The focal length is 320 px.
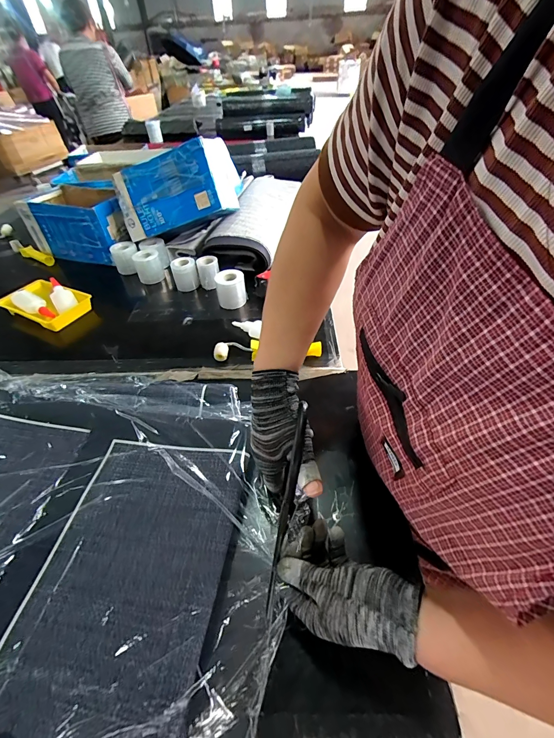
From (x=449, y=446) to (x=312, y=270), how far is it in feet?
0.736

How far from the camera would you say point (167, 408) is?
0.496 metres

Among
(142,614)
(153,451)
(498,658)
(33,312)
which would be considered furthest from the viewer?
(33,312)

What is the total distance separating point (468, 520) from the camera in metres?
0.216

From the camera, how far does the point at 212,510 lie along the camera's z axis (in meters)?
0.383

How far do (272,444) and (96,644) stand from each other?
25.0cm

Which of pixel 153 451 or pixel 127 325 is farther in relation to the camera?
pixel 127 325

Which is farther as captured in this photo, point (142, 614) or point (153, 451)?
point (153, 451)

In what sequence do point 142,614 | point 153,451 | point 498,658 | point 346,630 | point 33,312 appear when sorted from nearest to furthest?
point 498,658 < point 346,630 < point 142,614 < point 153,451 < point 33,312

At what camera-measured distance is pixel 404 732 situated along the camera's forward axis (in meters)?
0.287

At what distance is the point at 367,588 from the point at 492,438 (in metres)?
0.180

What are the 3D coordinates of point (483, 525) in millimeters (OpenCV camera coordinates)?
(133, 100, 207)

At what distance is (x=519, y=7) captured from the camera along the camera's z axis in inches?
6.20

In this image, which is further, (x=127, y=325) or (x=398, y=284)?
(x=127, y=325)

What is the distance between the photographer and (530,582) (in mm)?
185

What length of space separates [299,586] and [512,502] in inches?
8.48

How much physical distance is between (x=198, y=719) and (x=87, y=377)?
18.97 inches

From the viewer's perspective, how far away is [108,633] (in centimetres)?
31.3

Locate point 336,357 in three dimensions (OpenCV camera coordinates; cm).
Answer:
(11.3, -2.3, 61.4)

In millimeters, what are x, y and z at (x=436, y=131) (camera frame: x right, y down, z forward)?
(101, -150, 205)

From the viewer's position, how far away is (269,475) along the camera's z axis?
1.218 ft

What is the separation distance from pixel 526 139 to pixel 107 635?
1.623 feet

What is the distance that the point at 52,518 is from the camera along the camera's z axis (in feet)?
1.279
